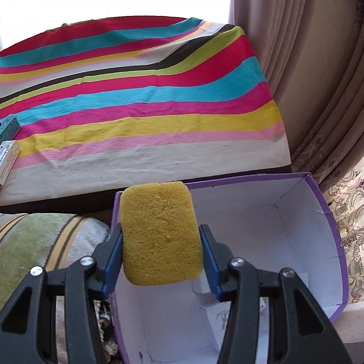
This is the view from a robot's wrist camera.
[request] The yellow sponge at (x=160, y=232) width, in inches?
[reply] 1.8 in
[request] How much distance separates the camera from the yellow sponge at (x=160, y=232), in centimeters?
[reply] 10.3 cm
